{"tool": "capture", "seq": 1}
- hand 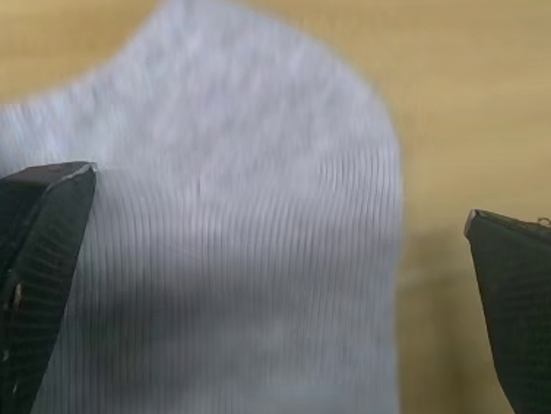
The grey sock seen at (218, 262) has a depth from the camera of 0.111 metres.
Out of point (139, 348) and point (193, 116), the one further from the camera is point (193, 116).
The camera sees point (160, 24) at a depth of 0.131 metres.
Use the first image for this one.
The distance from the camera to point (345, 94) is 0.133 metres.
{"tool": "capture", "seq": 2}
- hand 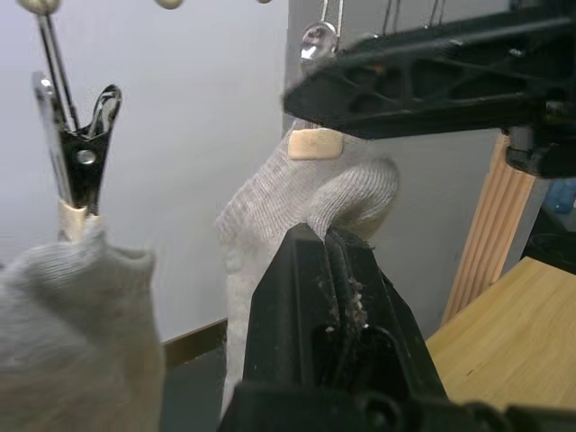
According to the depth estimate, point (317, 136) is 0.121 metres from the camera.
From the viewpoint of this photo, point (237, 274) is 0.140 metres away.
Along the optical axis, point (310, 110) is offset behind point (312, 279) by 0.043 metres.
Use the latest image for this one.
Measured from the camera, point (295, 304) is 0.065 metres away.
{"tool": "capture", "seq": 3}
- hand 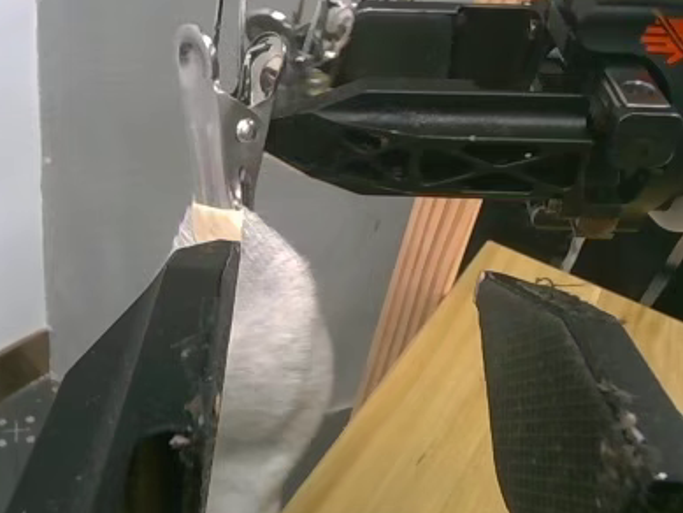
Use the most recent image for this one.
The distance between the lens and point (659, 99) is 0.127 metres.
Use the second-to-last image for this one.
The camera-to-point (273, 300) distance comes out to 0.070 metres.
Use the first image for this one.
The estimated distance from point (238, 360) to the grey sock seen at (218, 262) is 0.019 metres.
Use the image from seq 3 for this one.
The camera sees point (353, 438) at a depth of 0.383 metres.
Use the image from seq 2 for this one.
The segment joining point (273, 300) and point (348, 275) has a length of 0.016 metres.
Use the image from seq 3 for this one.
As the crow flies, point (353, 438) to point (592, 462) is 0.324 metres.
